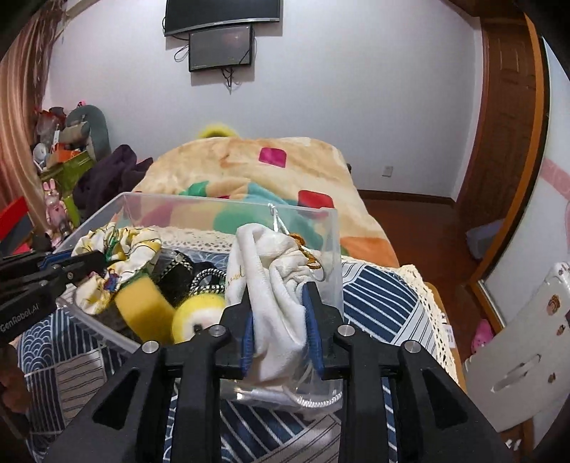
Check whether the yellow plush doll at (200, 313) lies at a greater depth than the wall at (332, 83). No
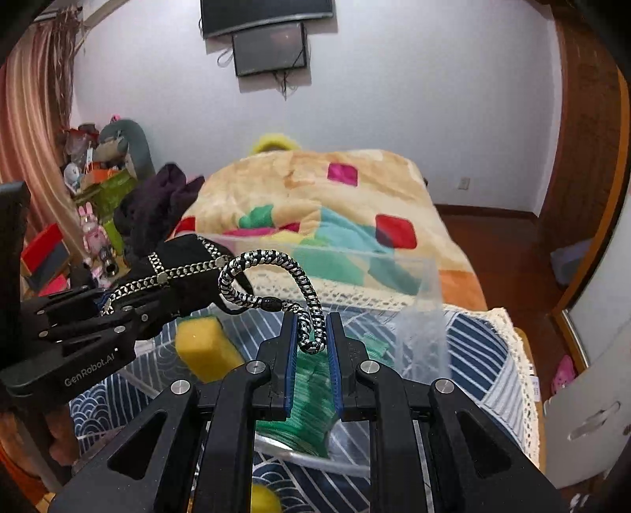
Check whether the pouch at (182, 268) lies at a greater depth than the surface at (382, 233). No
